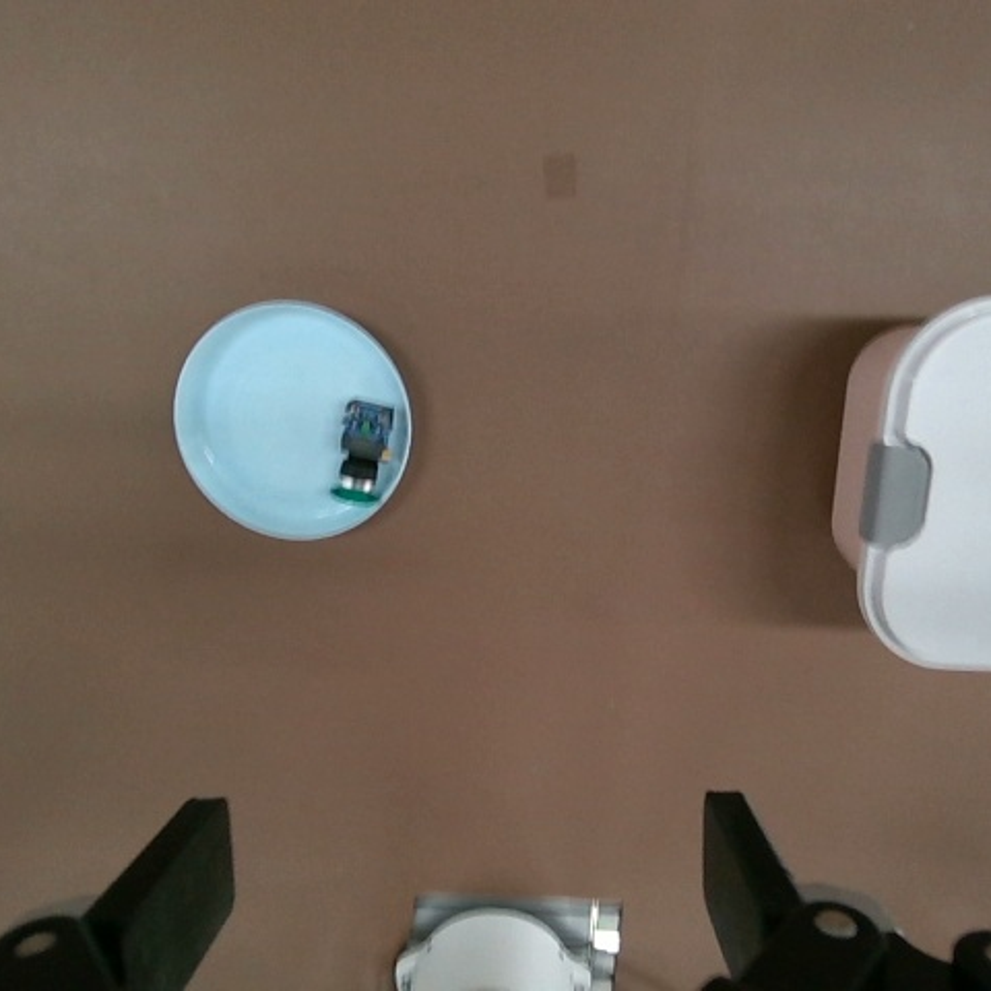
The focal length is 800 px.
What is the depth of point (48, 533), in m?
0.665
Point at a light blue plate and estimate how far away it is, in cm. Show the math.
Position in the image: (265, 382)
Edge pixels: (292, 302), (292, 537)
Span in the image = 537 − 302 = 235 px
True span ≈ 18.5 cm
Depth = focal length × true span / span in the image = 800 × 18.5 / 235 = 63.0 cm
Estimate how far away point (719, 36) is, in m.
0.559
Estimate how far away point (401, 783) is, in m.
0.725
